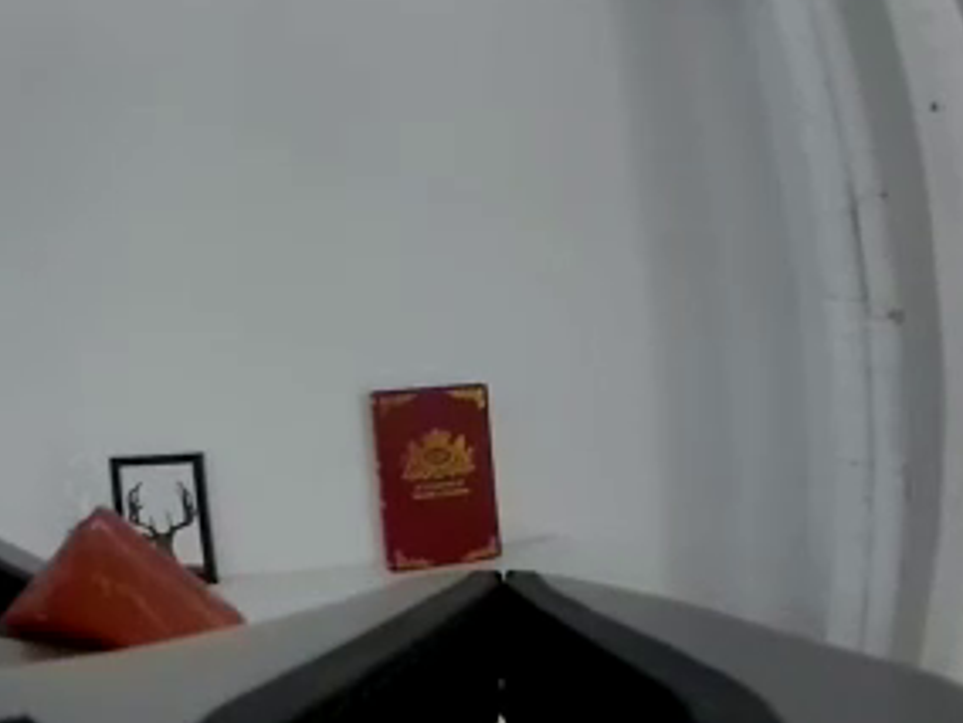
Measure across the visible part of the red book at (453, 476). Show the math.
True size: about 16.9 cm
Edges: (381, 483), (493, 473)
Size in the image = sqrt((493 - 381)^2 + (483 - 473)^2) = 112 px
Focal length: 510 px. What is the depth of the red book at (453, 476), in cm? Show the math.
Distance from the camera = focal length * true size / size in the image = 510 * 16.9 / 112 = 77.0 cm
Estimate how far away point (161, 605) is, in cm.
11.8
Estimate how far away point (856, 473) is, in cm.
62.8
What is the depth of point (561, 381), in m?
0.855
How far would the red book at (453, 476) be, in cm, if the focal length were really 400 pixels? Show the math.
Distance from the camera = focal length * true size / size in the image = 400 * 16.9 / 112 = 60.4 cm
